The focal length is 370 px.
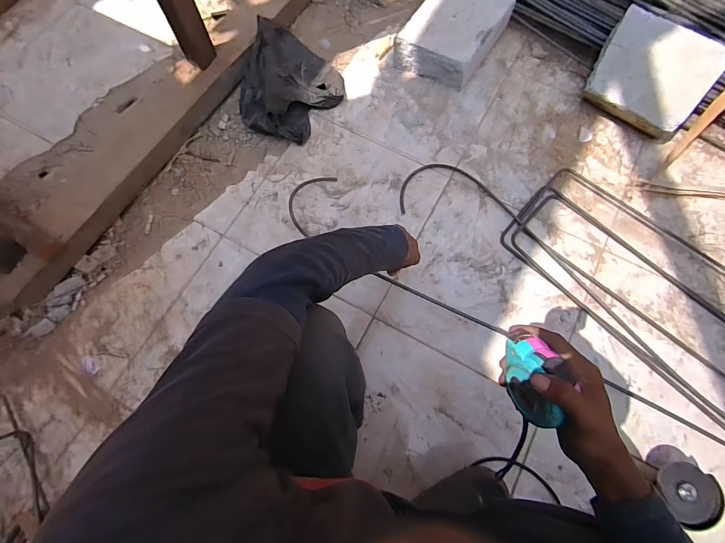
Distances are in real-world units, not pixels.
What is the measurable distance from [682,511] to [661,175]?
770 millimetres

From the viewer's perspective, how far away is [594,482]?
1.132 ft

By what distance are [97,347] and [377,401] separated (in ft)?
1.979

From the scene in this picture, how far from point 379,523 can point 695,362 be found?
819 millimetres

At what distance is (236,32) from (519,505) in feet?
3.924

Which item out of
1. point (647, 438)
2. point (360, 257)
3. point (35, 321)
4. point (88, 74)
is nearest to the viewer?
point (360, 257)

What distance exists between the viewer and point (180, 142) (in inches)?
37.80

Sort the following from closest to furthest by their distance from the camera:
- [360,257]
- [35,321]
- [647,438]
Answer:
[360,257]
[647,438]
[35,321]

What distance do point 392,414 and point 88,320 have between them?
68.4 centimetres

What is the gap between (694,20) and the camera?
918mm

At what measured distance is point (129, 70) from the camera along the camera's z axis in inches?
41.26

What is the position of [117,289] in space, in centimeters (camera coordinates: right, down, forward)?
(-53.9, 3.9, 85.3)

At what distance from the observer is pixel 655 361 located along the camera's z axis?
742 millimetres

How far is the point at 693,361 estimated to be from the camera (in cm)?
75.4

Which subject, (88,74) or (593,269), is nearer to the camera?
(593,269)

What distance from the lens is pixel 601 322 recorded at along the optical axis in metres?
0.784

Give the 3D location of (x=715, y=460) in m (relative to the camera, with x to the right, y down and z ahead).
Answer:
(0.693, 0.370, 0.701)

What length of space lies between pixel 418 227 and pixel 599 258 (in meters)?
0.428

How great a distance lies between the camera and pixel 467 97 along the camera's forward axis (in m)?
1.006

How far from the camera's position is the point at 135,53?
1.062m

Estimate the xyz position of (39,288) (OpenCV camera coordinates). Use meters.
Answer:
(-0.682, 0.036, 0.824)

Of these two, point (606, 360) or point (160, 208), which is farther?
point (160, 208)

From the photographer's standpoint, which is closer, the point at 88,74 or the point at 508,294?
the point at 508,294
